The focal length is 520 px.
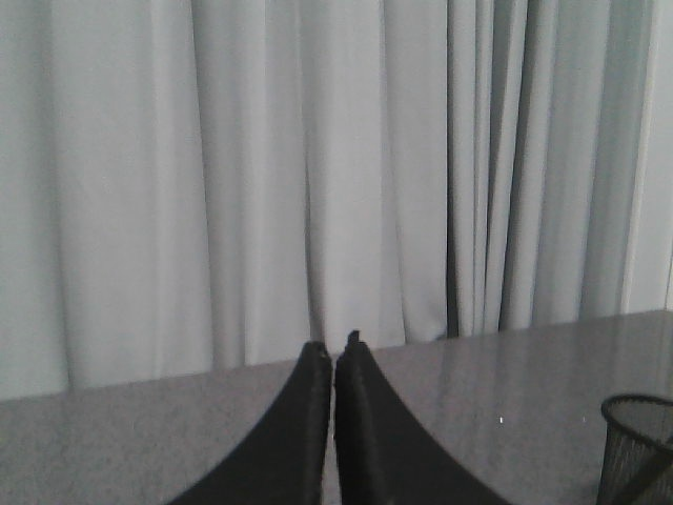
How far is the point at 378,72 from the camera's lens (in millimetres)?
670

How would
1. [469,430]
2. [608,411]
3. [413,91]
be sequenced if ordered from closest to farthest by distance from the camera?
[608,411] < [469,430] < [413,91]

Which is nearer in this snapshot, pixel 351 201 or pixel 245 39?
pixel 245 39

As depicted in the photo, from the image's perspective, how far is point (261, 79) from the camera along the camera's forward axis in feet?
2.032

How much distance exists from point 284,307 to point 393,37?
0.388 meters

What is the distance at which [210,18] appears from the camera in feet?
1.998

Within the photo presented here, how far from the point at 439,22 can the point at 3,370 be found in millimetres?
669

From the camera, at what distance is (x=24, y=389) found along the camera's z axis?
1.839 ft

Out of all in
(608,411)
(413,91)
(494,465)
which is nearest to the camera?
(608,411)

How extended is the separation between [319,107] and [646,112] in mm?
583

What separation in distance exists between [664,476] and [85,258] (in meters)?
0.567

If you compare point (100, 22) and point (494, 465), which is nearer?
point (494, 465)

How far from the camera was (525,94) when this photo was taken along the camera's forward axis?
0.794 m

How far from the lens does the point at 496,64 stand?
29.95 inches

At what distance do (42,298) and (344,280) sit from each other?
36.0 cm

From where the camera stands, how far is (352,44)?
2.169ft

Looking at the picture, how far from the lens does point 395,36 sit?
697 mm

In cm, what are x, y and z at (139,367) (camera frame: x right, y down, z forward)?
(-23.3, 16.0, 61.4)

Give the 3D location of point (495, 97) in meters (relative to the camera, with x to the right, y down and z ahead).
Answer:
(0.235, -0.198, 0.770)

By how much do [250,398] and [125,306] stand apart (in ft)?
0.587

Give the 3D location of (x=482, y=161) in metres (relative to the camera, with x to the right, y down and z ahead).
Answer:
(0.213, -0.103, 0.764)

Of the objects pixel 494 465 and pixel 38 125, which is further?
pixel 38 125

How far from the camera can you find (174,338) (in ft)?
2.023
